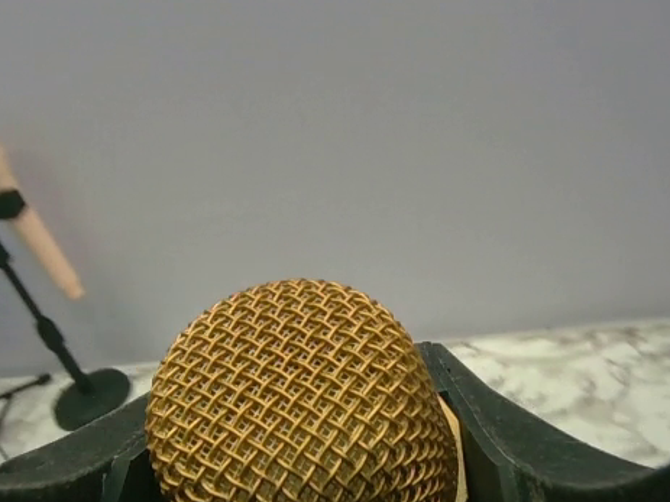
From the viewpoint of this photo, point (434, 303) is 739 millimetres away.
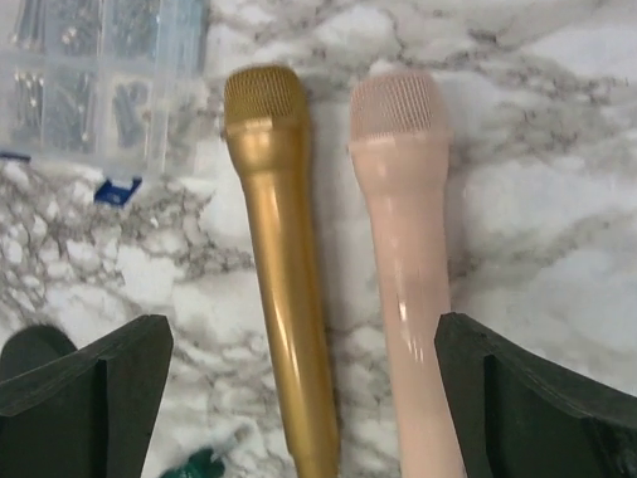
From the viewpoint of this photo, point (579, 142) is 222 millimetres away.
